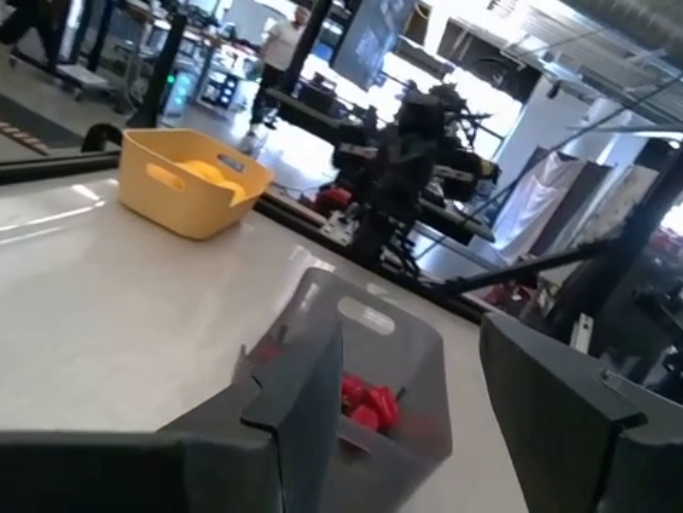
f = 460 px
farther item, the point at (511,329) vs the point at (219,337) - The point at (219,337).
farther item, the point at (30,130) vs the point at (564,110) - The point at (564,110).
the point at (177,116) z-depth - 421 centimetres.
